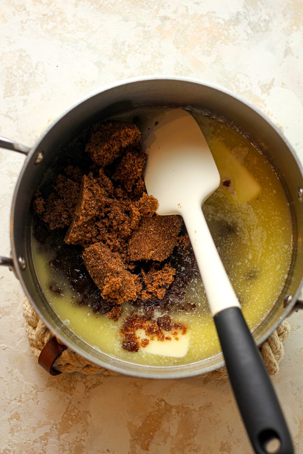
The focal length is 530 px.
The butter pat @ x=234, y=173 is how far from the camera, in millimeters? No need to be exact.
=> Roughly 433 millimetres.
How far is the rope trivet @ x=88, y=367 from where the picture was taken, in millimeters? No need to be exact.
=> Roughly 422 millimetres.
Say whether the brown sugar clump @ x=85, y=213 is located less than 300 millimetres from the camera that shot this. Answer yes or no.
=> No.
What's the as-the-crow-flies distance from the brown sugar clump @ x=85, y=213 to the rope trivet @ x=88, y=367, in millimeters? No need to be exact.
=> Roughly 124 millimetres.
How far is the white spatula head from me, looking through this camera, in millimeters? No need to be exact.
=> Roughly 417 millimetres.
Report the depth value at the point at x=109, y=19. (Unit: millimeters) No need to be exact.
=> Roughly 455 millimetres.
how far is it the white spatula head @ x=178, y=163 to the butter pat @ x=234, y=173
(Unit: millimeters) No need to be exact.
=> Roughly 49 millimetres.
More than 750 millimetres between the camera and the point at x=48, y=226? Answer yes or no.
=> No.
